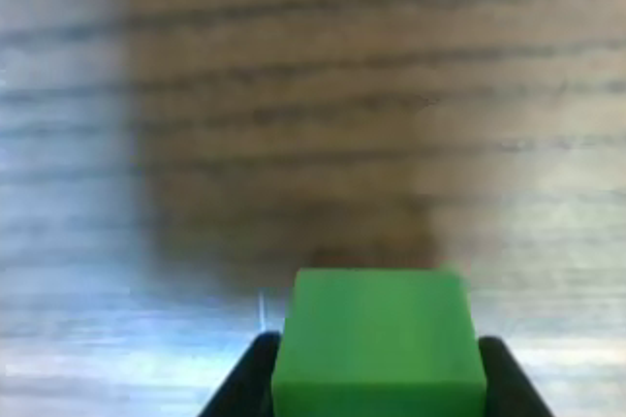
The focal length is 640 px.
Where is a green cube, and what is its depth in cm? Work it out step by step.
Pixel: (380, 375)
Opposite edges: (274, 394), (483, 394)
Size in pixels = 483 − 274 = 209 px
Physical size ≈ 2.6 cm
Depth = focal length × physical size / size in pixels = 640 × 2.6 / 209 = 8.0 cm
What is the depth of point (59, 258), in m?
0.12
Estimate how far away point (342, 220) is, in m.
0.12
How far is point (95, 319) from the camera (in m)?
0.12
